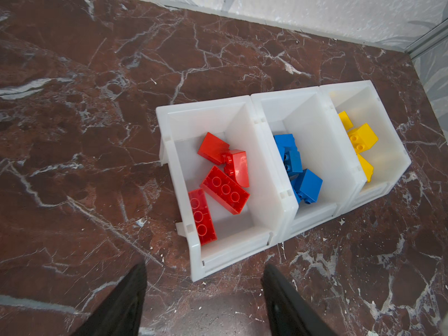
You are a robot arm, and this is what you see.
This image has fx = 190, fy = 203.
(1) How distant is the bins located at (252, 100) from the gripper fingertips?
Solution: roughly 20.6 centimeters
